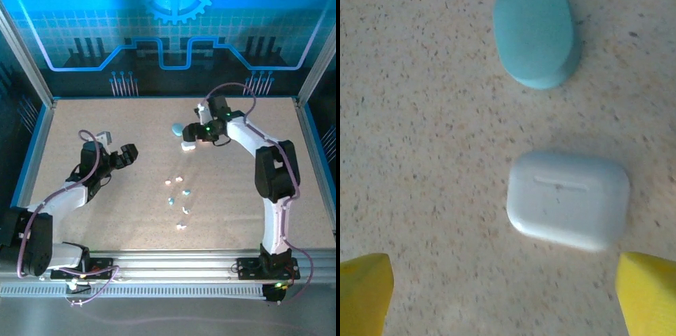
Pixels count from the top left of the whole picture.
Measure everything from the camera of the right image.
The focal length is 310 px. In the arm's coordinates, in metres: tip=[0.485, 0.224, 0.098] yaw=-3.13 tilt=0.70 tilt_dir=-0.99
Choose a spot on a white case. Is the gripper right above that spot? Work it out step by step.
White case: at (567, 200)
Where the gripper would land: (557, 238)
Error right in the picture: about 0.006 m
Error up in the picture: about 0.019 m
Picture right, in the arm's axes = (cos(yaw), sin(yaw)) = (cos(-3.13), sin(-3.13)) = (-1.000, -0.012)
Picture up, in the arm's axes = (-sin(yaw), cos(yaw)) = (0.012, -1.000)
Move = error right * picture right + error up * picture up = 0.006 * (-1.000, -0.012) + 0.019 * (0.012, -1.000) = (-0.006, -0.019) m
Goal = tip + move = (0.485, 0.224) + (-0.006, -0.019) = (0.479, 0.205) m
Distance to move = sqrt((-0.006)^2 + (-0.019)^2) = 0.01992 m
Lined up (within 0.02 m)? 0.01992 < 0.02, so yes
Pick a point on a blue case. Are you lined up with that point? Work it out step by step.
Blue case: at (533, 27)
Where the gripper would land: (557, 238)
Error right in the picture: about -0.005 m
Error up in the picture: about 0.104 m
Picture right, in the arm's axes = (cos(yaw), sin(yaw)) = (cos(-3.13), sin(-3.13)) = (-1.000, -0.012)
Picture up, in the arm's axes = (-sin(yaw), cos(yaw)) = (0.012, -1.000)
Move = error right * picture right + error up * picture up = -0.005 * (-1.000, -0.012) + 0.104 * (0.012, -1.000) = (0.006, -0.104) m
Goal = tip + move = (0.485, 0.224) + (0.006, -0.104) = (0.491, 0.120) m
Distance to move = sqrt(0.006^2 + (-0.104)^2) = 0.104 m
Lined up (within 0.02 m)? 0.104 >= 0.02, so no
